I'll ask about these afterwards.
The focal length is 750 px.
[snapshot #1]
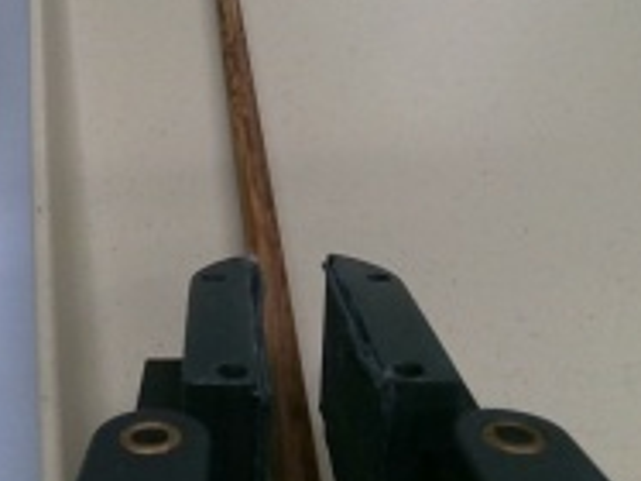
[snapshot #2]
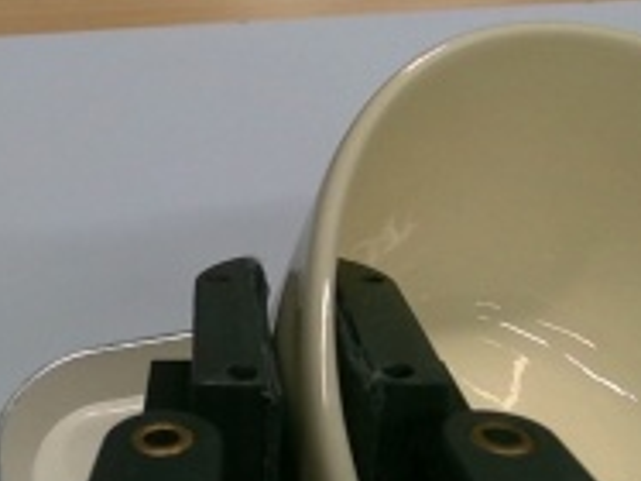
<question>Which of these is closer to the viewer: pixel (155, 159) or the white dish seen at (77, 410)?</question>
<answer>the white dish seen at (77, 410)</answer>
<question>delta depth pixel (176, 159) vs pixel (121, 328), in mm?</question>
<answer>roughly 58 mm</answer>
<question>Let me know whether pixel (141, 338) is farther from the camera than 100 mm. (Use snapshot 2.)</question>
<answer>yes</answer>
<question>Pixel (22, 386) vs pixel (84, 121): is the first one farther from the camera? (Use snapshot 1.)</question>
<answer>no</answer>
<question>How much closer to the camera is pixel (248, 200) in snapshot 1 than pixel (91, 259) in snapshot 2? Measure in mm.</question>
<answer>105 mm</answer>
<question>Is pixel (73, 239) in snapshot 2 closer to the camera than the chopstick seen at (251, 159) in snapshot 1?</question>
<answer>no</answer>
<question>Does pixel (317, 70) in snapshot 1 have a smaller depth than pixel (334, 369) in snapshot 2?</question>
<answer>no</answer>
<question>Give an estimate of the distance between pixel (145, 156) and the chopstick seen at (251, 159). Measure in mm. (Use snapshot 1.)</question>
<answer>roughly 21 mm</answer>
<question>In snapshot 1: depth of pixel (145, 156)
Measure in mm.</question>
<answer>roughly 146 mm</answer>
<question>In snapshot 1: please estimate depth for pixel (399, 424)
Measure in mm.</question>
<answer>roughly 76 mm</answer>
